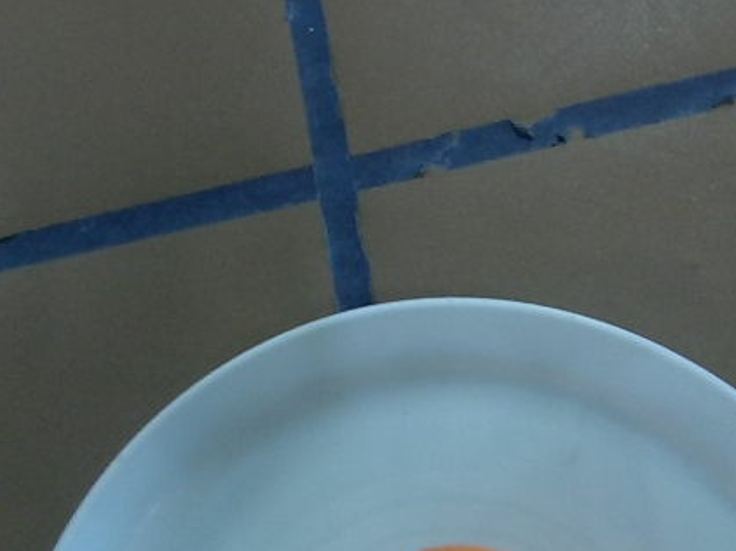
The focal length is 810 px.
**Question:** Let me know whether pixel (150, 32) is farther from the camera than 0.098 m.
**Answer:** Yep.

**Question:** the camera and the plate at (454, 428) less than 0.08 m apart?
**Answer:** Nope.

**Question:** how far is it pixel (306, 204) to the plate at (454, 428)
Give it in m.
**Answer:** 0.07 m.

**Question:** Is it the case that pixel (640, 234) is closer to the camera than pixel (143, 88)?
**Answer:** Yep.

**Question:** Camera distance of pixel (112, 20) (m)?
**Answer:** 0.24 m.

